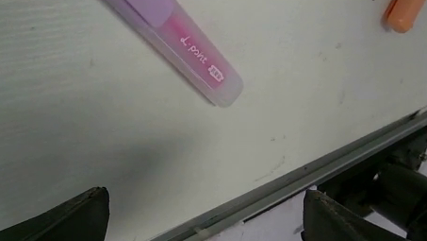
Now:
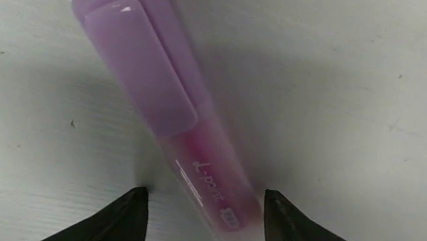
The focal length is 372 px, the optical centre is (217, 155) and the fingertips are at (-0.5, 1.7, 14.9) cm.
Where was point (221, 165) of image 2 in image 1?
[196, 34]
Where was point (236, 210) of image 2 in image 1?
[217, 65]
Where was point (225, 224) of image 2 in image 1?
[214, 79]
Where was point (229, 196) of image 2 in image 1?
[209, 55]
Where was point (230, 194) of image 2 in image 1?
[209, 53]
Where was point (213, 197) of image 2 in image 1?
[200, 60]
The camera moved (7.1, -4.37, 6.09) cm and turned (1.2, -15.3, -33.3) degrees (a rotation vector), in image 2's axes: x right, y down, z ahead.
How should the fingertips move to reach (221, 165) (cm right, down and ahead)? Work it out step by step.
Match in image 1: (196, 34)
Lens distortion: small
Corrected for the turn = (196, 34) rotated by (-1.2, 15.3, 33.3) degrees = (362, 75)
Parallax in x = 362 - 221 = 141 px
Pixels from centre = 362 - 217 = 145 px
Depth = (focal length · move right - pixels from centre · move ahead) / parallax = (372 · 7.1 - 145 · 6.09) / 141 = (2641.2 - 883.05) / 141 = 1758.15 / 141 = 12.5 cm
Right of the camera = (x - centre x) · depth / focal length = (221 - 217) · 12.5 / 372 = 0.1 cm
Down from the camera = (y - centre y) · depth / focal length = (165 - 155) · 12.5 / 372 = 0.3 cm
Offset = (right, down, depth) - fingertips = (0.1, 0.3, 12.5) - (-0.5, 1.7, 14.9) = (0.6, -1.4, -2.4) cm
Would closing now pinch that exact spot? no
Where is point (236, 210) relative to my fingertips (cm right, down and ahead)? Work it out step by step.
Match in image 1: (217, 65)
Lens distortion: small
Corrected for the turn = (217, 65) rotated by (-1.2, 15.3, 33.3) degrees = (364, 113)
Parallax in x = 364 - 236 = 128 px
Pixels from centre = 364 - 217 = 147 px
Depth = (focal length · move right - pixels from centre · move ahead) / parallax = (372 · 7.1 - 147 · 6.09) / 128 = (2641.2 - 895.23) / 128 = 1745.97 / 128 = 13.6 cm
Right of the camera = (x - centre x) · depth / focal length = (236 - 217) · 13.6 / 372 = 0.7 cm
Down from the camera = (y - centre y) · depth / focal length = (210 - 155) · 13.6 / 372 = 2.0 cm
Offset = (right, down, depth) - fingertips = (0.7, 2.0, 13.6) - (-0.5, 1.7, 14.9) = (1.2, 0.3, -1.3) cm
Would closing now pinch that exact spot? yes
